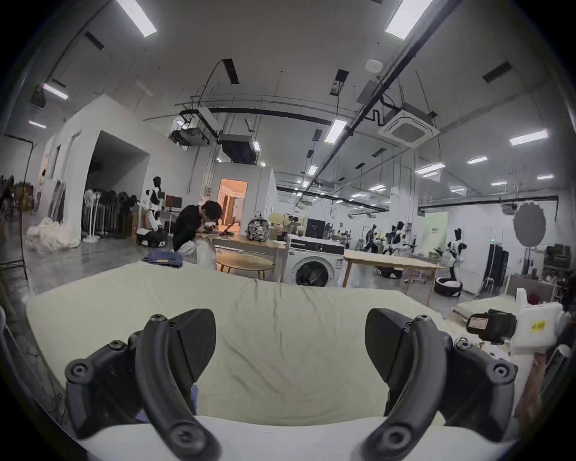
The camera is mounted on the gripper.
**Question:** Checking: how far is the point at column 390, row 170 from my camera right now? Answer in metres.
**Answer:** Roughly 6.82 m from the viewpoint.

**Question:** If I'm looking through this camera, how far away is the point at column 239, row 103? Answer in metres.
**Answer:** About 4.99 m.

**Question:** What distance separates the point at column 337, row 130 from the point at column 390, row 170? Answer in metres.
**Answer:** roughly 4.82 m

